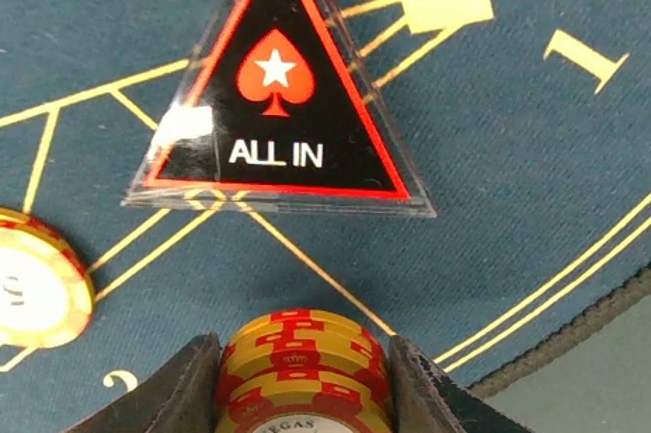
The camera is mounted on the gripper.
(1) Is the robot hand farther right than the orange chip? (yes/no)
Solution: Yes
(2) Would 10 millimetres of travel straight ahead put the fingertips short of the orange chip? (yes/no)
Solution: Yes
